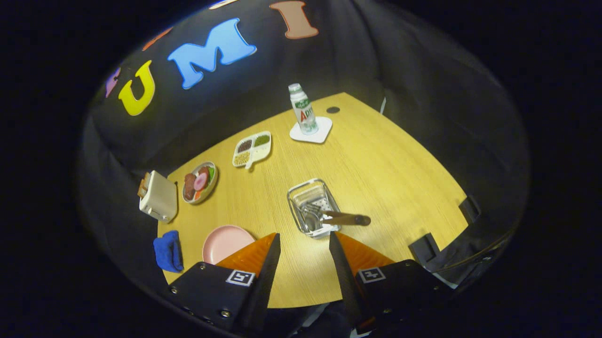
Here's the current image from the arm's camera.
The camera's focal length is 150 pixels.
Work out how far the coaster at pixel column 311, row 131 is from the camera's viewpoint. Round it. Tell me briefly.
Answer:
51 centimetres, roughly.
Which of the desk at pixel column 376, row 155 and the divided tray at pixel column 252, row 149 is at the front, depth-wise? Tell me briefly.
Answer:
the desk
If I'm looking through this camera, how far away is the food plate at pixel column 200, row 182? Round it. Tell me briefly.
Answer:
Roughly 50 centimetres.
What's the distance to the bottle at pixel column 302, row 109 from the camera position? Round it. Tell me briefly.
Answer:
About 44 centimetres from the camera.
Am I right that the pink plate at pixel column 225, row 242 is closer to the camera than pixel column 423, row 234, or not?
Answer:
No
